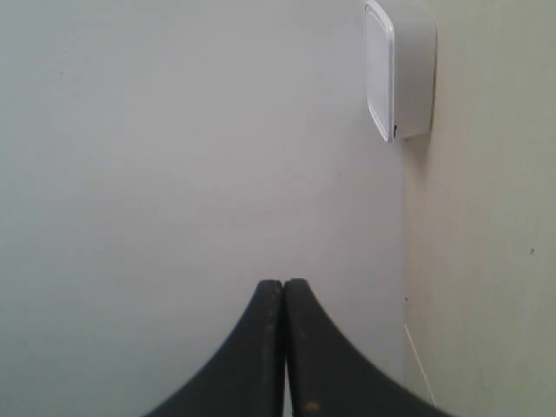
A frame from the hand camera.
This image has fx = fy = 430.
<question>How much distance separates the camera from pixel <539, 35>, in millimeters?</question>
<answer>344</answer>
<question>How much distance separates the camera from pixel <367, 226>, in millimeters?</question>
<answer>925</answer>
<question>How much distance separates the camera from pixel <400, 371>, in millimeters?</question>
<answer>1270</answer>
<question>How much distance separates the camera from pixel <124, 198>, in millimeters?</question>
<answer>772</answer>
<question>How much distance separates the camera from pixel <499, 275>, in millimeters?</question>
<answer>506</answer>
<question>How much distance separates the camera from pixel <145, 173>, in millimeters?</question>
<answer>750</answer>
